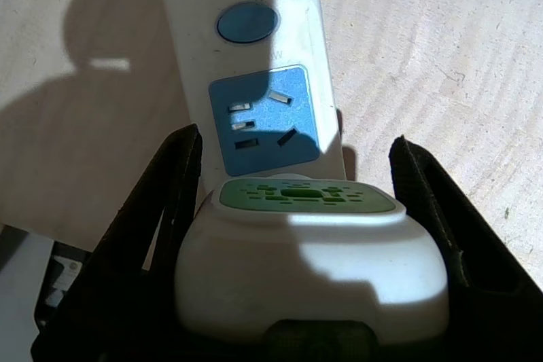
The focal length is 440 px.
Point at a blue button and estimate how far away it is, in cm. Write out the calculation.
Position in the image: (247, 22)
Opposite edges: (217, 22), (277, 22)
Size in pixels = 277 - 217 = 60 px
Actual size ~ 1.9 cm
Depth = focal length * actual size / size in pixels = 440 * 1.9 / 60 = 13.9 cm
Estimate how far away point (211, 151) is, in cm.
14.1
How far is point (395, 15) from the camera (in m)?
0.18
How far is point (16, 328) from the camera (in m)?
0.73
